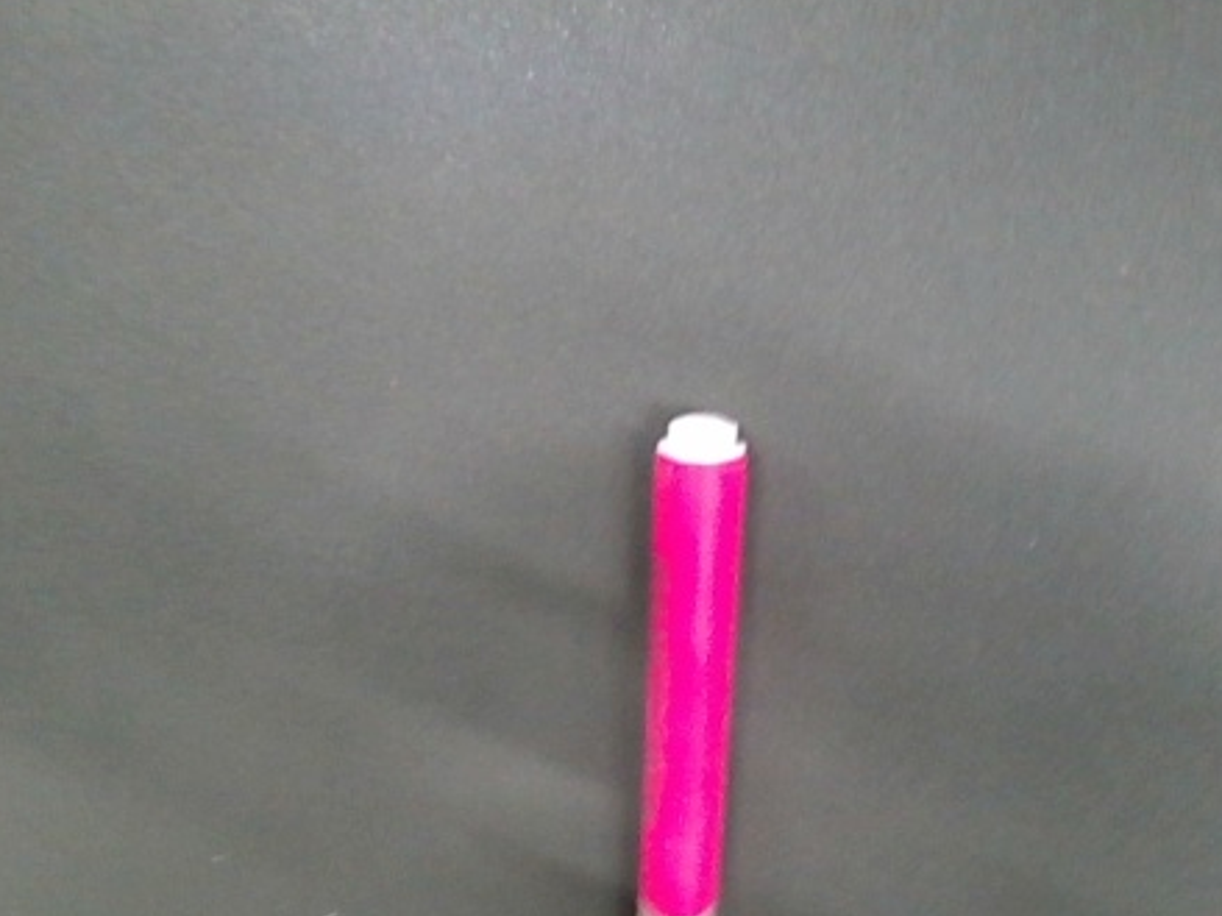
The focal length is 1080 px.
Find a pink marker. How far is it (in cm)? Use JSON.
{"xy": [702, 455], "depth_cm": 18.2}
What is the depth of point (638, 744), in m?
0.213
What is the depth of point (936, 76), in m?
0.168
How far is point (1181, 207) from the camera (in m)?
0.170
